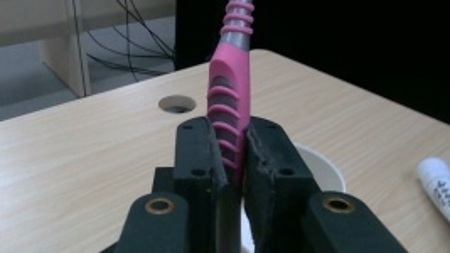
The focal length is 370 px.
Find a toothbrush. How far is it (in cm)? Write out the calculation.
Pixel: (228, 90)
Edge pixels: (210, 120), (249, 121)
Size in the image = √((249 - 210)² + (121 - 120)²) = 39 px
Actual size ≈ 1.0 cm
Distance from the camera = focal length × actual size / size in the image = 370 × 1.0 / 39 = 9.5 cm
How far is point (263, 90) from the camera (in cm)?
51.5
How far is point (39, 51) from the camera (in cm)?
193.1
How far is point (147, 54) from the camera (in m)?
1.798
